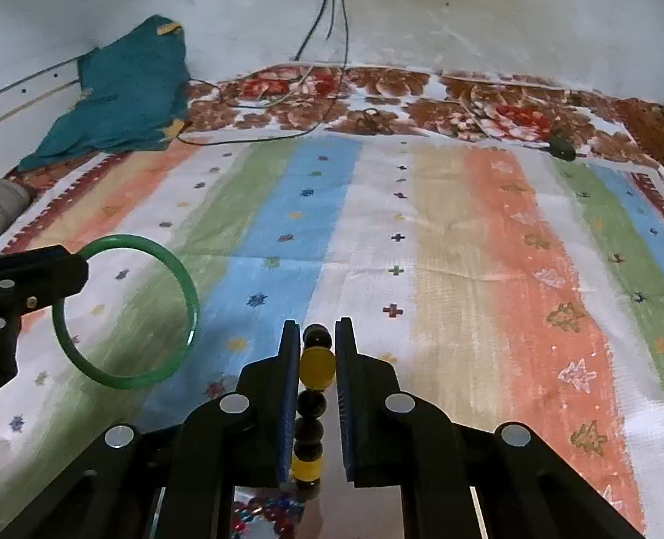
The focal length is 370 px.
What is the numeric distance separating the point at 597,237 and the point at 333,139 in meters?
0.521

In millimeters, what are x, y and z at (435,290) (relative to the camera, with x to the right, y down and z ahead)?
(109, 23, 383)

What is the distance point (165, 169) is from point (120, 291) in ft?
1.152

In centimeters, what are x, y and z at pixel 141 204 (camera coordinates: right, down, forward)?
(-31.7, -10.5, 55.7)

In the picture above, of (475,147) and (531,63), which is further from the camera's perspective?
(531,63)

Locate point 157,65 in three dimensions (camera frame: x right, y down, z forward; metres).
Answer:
(-0.514, -0.596, 0.895)

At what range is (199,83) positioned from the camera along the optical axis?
99.6cm

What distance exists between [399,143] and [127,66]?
2.826ft

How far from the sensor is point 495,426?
0.264m

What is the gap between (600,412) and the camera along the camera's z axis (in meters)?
0.254

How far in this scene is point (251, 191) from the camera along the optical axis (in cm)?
57.4

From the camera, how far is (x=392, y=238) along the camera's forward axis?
460mm

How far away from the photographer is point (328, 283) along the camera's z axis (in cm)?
40.3

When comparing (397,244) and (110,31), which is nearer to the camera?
(397,244)

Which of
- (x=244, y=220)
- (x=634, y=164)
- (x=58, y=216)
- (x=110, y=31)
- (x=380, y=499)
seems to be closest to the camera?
(x=380, y=499)

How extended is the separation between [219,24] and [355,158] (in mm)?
699

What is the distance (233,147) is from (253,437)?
28.37 inches

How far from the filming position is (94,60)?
0.921 metres

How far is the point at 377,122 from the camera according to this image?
776 millimetres

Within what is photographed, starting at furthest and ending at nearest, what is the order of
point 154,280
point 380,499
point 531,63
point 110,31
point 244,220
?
point 110,31, point 531,63, point 244,220, point 154,280, point 380,499

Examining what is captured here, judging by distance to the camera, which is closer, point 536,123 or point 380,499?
point 380,499

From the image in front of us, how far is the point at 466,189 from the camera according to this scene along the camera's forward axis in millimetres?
549

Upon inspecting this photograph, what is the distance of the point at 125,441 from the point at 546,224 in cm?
54.6
